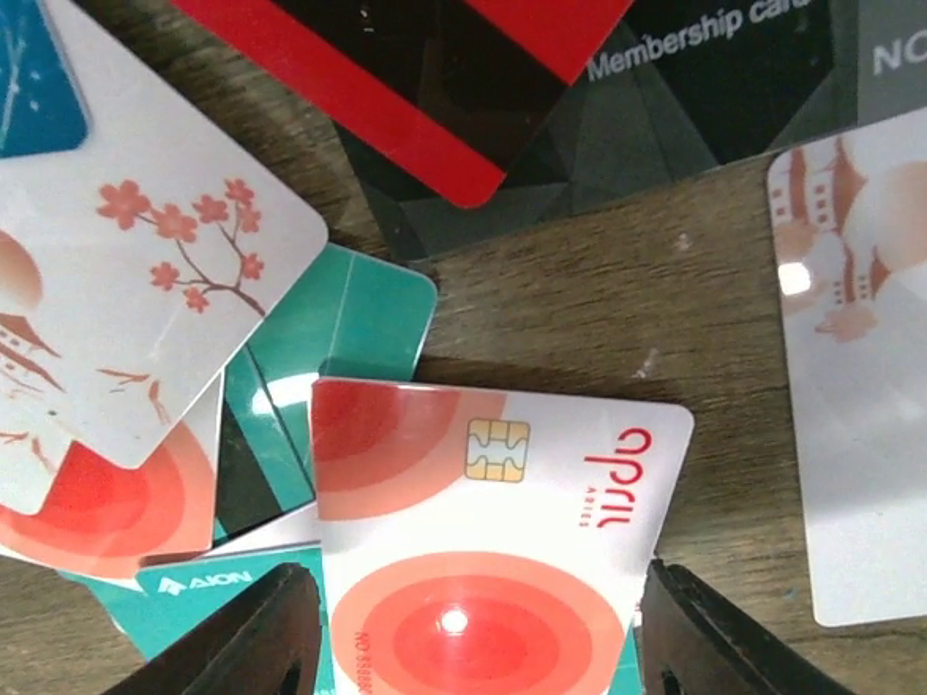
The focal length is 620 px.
The lateral and vertical move bringing the gripper in line with the red credit card is 0.00 m to the left and 0.07 m up.
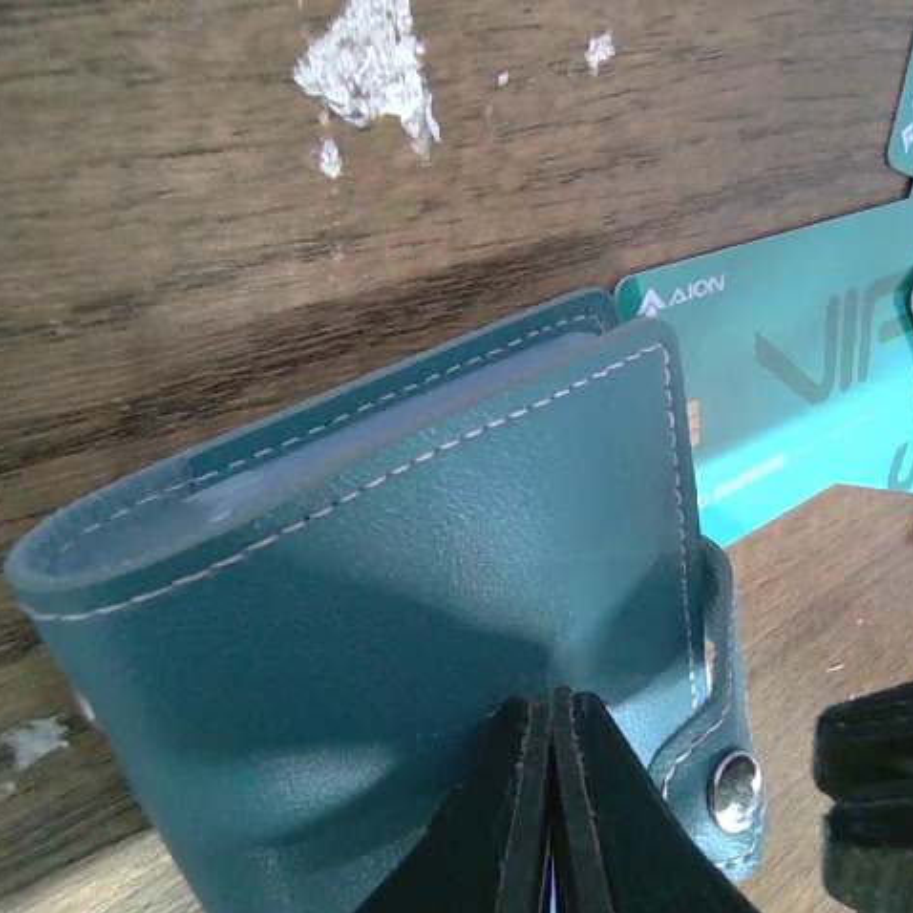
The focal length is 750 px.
The lateral and vertical move bringing the gripper in line with the teal card seen at (x=812, y=396) is 0.05 m to the right and 0.02 m up.
